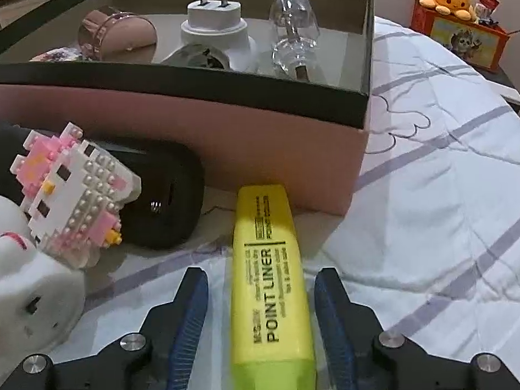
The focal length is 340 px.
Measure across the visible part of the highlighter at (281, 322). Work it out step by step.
Physical size ≈ 2.3 cm
Opposite edges: (231, 326), (310, 320)
Size in pixels = √((310 − 231)² + (326 − 320)²) = 79 px
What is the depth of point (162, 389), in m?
0.065
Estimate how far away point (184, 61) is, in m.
0.165
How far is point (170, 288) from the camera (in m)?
0.119
